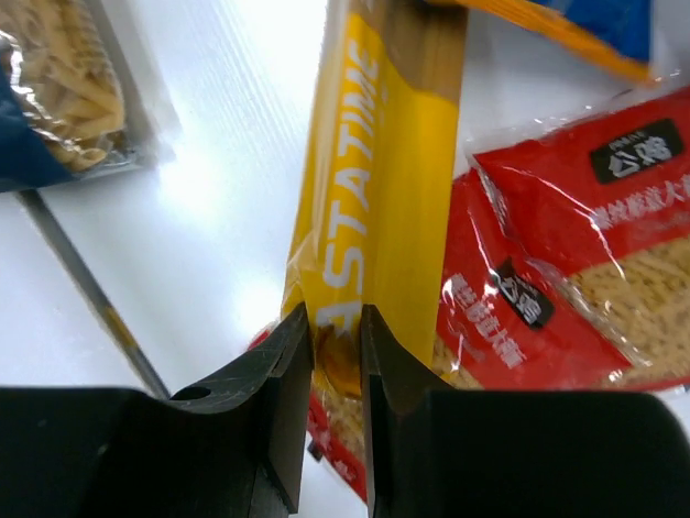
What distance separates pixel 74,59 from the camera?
It's about 238 mm away.
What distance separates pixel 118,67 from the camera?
It's about 282 mm away.
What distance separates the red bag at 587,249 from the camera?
It's about 268 mm away.
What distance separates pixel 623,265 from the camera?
It's about 267 mm away.
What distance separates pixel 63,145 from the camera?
It's about 245 mm away.
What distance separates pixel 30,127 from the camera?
It's about 233 mm away.
